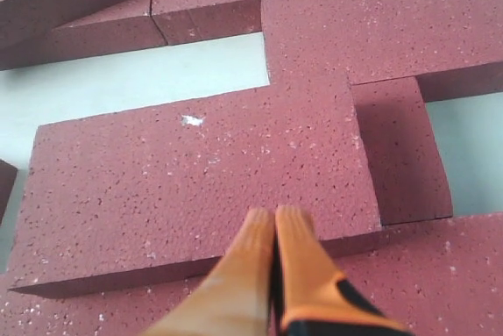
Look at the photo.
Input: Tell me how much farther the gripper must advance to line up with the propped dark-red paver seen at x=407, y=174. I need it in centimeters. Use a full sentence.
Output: The axial distance from the jaws to the propped dark-red paver seen at x=407, y=174 is 18.6 centimeters.
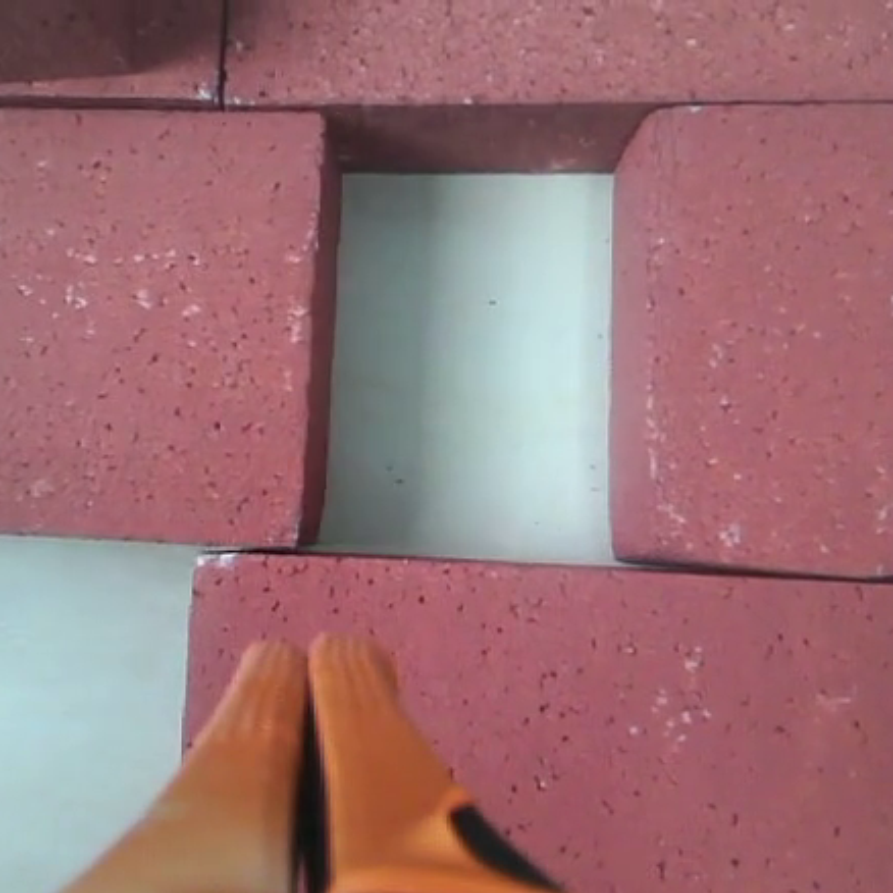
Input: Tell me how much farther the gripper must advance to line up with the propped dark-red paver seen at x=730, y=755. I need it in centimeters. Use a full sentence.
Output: The axial distance from the jaws to the propped dark-red paver seen at x=730, y=755 is 9.8 centimeters.
